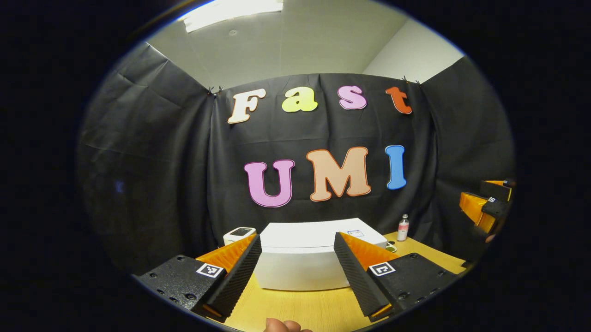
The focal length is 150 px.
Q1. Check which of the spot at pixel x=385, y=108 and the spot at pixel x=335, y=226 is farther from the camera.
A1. spot at pixel x=385, y=108

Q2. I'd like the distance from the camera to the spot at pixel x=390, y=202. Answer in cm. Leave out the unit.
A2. 70.5

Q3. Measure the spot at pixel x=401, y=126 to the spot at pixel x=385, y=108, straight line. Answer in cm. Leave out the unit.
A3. 17.3

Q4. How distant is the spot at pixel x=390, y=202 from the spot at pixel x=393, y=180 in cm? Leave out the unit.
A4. 14.7

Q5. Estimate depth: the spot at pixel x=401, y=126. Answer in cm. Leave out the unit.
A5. 73.6

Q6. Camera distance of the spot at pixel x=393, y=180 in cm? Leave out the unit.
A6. 70.6

